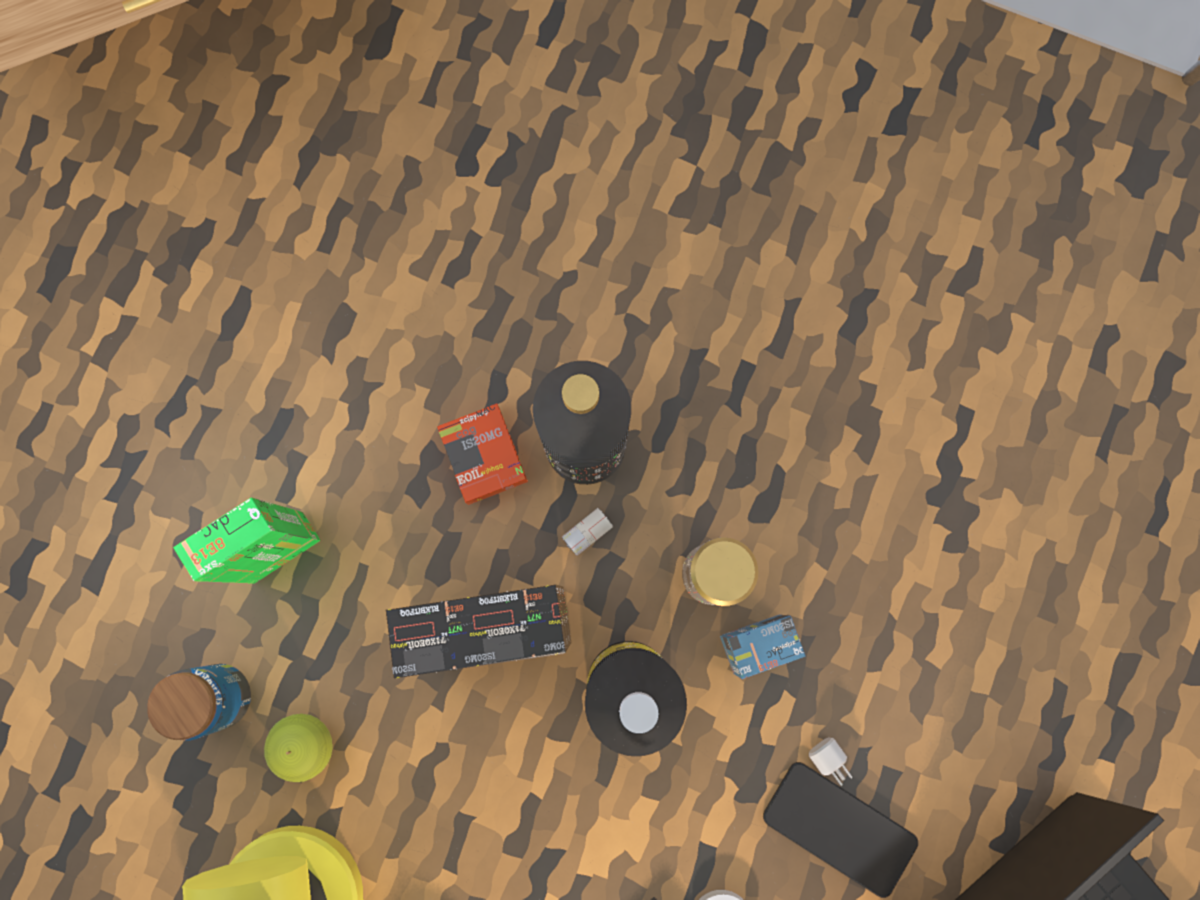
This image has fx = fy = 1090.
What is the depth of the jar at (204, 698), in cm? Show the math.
True size ≈ 11.1 cm
Edges: (149, 718), (248, 683)
Apparent size = sqrt((248 - 149)^2 + (718 - 683)^2) = 105 px
Depth = focal length * true size / apparent size = 1090 * 11.1 / 105 = 115.2 cm
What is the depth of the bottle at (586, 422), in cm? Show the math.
True size ≈ 8.5 cm
Edges: (533, 414), (628, 430)
Apparent size = sqrt((628 - 533)^2 + (430 - 414)^2) = 96 px
Depth = focal length * true size / apparent size = 1090 * 8.5 / 96 = 96.5 cm
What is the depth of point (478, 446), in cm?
117.0
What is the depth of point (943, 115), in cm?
124.9
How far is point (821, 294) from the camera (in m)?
1.22
